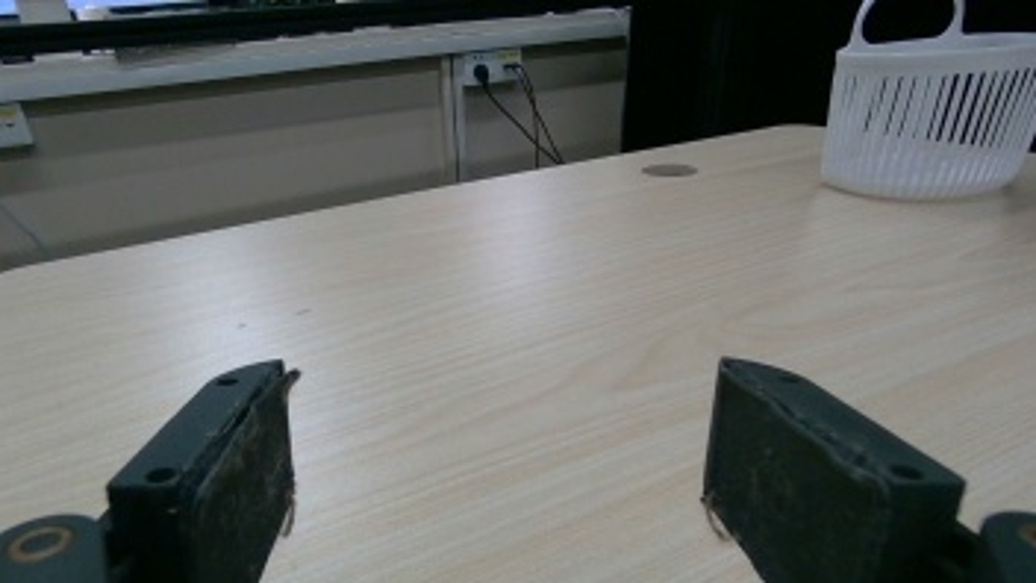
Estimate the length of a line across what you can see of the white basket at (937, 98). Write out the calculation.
Real size ≈ 12.7 cm
Edge pixels: (837, 73), (1030, 136)
Size in pixels = √((1030 - 837)² + (136 - 73)²) = 203 px
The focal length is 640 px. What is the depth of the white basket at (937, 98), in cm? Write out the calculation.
Depth = focal length × real size / size in pixels = 640 × 12.7 / 203 = 40.0 cm
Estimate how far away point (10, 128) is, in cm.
129.6
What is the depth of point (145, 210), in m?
1.48
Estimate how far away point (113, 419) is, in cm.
27.4
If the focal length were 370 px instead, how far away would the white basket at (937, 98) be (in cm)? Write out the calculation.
Depth = focal length × real size / size in pixels = 370 × 12.7 / 203 = 23.1 cm
